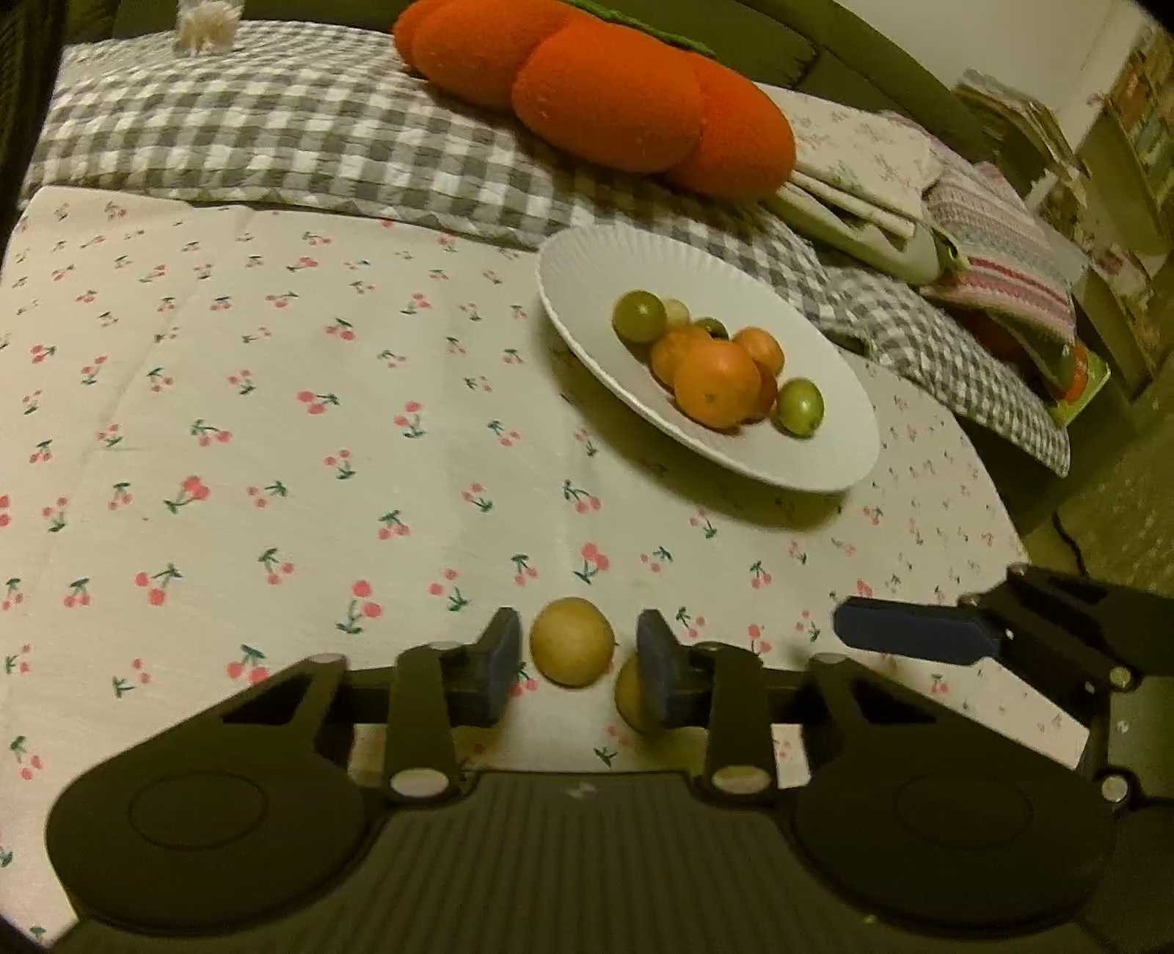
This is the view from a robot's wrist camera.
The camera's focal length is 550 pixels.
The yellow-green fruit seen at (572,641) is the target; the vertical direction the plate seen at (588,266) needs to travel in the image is down.
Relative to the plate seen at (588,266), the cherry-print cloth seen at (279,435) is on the left in the image.
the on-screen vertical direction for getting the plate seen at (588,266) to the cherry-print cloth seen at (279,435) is down
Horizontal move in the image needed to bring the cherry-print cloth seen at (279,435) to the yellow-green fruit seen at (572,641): right.
